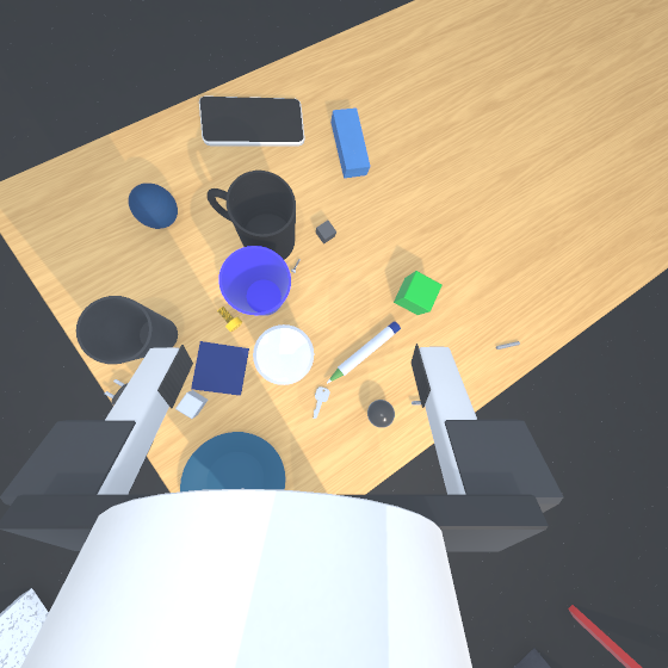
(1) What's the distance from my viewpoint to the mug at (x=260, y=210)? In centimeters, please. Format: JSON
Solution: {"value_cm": 41.9}
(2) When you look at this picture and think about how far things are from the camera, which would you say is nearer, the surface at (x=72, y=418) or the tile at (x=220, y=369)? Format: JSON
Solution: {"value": "tile at (x=220, y=369)"}
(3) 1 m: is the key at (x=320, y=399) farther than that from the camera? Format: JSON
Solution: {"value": false}
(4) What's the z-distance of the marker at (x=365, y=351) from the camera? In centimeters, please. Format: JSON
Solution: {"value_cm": 43.0}
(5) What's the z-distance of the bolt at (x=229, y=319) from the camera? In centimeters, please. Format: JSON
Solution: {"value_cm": 40.5}
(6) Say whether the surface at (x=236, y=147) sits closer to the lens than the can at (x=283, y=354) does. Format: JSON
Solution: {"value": false}
